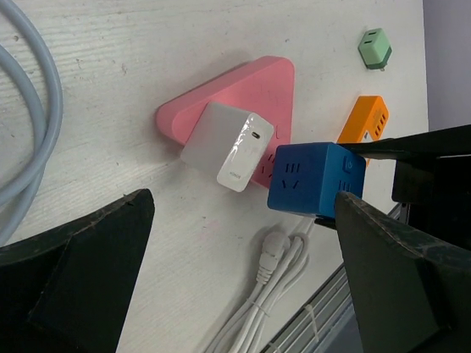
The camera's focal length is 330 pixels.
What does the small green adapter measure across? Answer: Approx. 1.8 inches
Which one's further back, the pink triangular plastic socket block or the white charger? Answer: The pink triangular plastic socket block
